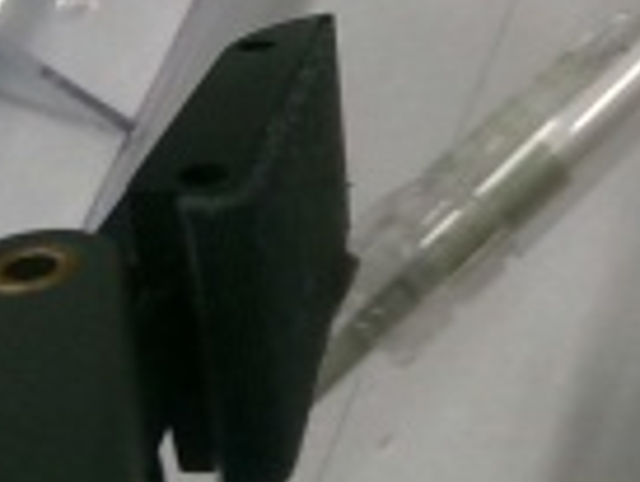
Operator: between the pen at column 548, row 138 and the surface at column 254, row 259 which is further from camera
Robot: The farther one is the pen at column 548, row 138.
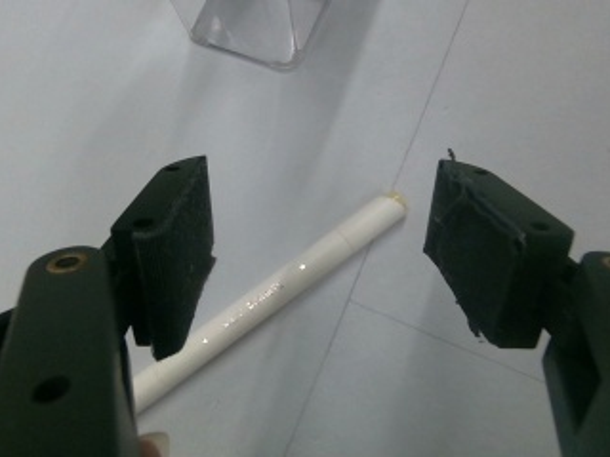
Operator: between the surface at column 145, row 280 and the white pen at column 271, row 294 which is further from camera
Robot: The farther one is the white pen at column 271, row 294.
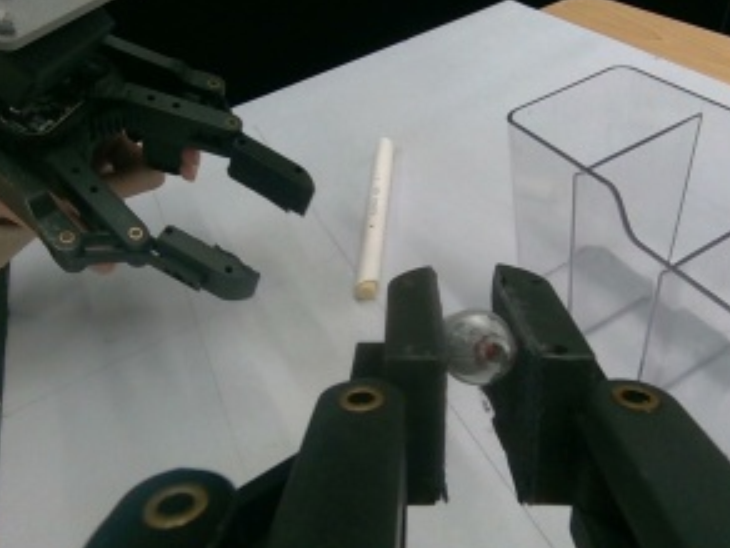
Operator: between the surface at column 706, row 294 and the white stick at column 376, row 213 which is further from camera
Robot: The farther one is the white stick at column 376, row 213.
